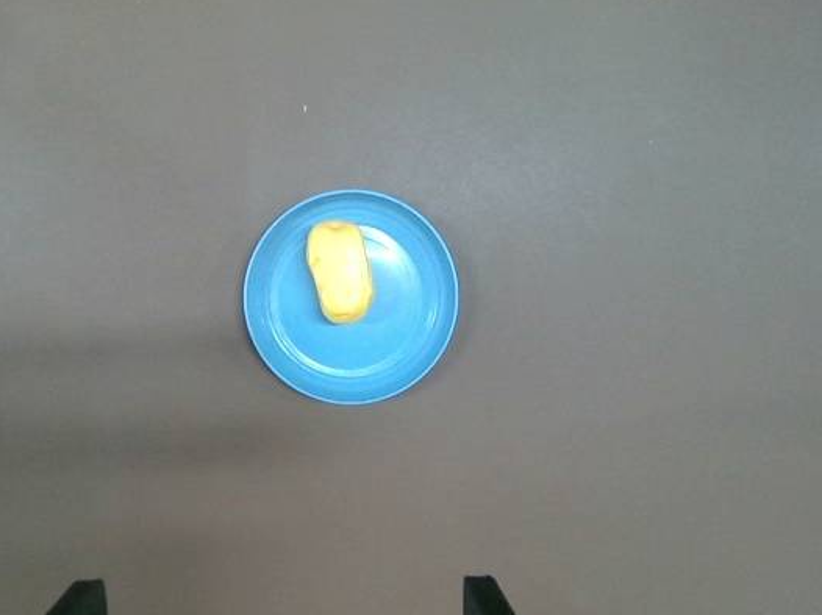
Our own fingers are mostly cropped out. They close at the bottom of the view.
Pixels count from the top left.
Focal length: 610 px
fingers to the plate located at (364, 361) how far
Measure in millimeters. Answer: 428 millimeters
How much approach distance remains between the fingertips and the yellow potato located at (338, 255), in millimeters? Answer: 373 millimeters
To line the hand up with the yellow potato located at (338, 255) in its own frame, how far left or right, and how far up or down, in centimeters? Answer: Right 2.5 centimeters, up 11.4 centimeters
